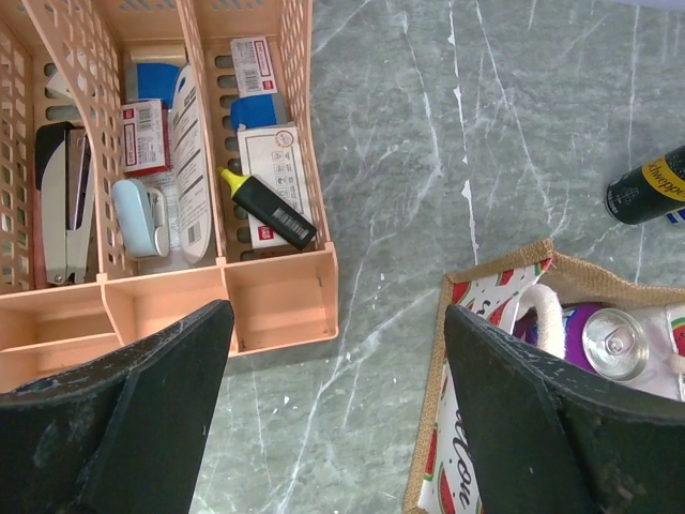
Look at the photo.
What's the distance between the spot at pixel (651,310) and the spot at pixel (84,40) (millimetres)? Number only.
479
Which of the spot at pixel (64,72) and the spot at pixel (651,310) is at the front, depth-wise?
spot at pixel (64,72)
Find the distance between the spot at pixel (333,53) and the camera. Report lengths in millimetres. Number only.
463
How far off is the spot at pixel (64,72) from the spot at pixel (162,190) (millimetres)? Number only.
125
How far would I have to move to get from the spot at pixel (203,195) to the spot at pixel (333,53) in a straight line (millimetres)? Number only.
250
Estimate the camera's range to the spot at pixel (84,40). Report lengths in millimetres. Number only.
314
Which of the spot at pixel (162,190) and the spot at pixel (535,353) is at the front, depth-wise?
spot at pixel (535,353)
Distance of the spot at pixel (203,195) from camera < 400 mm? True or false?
True
